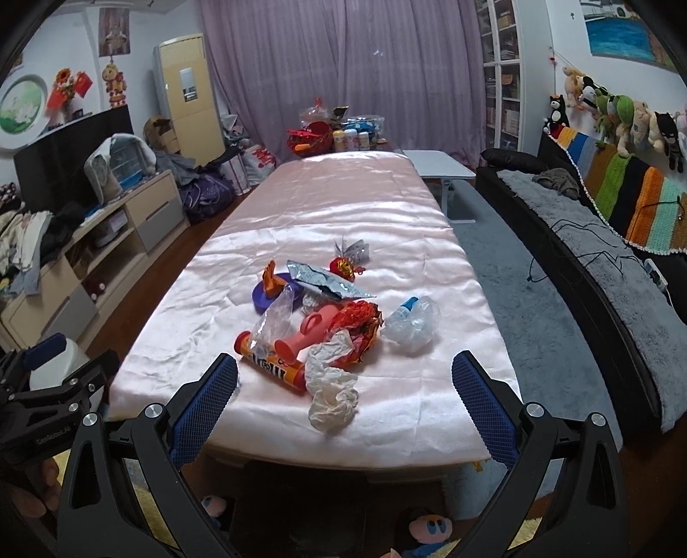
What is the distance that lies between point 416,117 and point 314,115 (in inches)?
49.96

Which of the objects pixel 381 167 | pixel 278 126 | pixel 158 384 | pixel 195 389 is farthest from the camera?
pixel 278 126

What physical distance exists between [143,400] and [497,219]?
62.82 inches

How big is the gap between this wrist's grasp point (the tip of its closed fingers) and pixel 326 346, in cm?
12.7

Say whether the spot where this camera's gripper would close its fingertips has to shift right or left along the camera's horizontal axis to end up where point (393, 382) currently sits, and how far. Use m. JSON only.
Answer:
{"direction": "right", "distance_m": 0.050}

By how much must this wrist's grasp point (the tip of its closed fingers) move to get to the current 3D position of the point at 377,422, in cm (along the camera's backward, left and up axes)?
(-9.0, -3.1, -9.2)

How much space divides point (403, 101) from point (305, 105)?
34.94 inches

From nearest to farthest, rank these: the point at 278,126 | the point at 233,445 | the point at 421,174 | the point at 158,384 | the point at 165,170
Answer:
the point at 233,445, the point at 158,384, the point at 421,174, the point at 165,170, the point at 278,126

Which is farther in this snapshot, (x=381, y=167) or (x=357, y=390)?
(x=381, y=167)

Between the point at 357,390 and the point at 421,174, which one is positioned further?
the point at 421,174

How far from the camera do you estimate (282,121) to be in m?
2.141

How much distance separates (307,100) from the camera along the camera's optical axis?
1.985 m

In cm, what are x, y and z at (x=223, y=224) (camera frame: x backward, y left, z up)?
(-61.5, 30.3, 14.9)

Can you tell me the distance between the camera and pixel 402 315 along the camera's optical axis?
0.295 m

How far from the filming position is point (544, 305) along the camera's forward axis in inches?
29.84

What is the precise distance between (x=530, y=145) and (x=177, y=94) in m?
2.803

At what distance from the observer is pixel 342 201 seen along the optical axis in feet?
1.996

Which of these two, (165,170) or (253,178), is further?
(253,178)

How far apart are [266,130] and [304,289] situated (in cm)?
248.1

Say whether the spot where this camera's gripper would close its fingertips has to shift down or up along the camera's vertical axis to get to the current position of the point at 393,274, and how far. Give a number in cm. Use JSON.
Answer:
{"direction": "up", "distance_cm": 4.9}

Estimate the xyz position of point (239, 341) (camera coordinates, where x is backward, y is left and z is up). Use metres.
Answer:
(-0.282, 0.118, -0.067)

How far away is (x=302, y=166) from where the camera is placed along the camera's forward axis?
0.946 meters

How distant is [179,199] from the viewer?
1574 mm

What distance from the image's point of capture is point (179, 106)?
153.0 cm

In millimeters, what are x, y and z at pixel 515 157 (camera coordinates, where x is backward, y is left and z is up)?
(-1329, -1136, 827)

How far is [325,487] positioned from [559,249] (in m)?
1.053

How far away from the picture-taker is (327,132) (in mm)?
1062
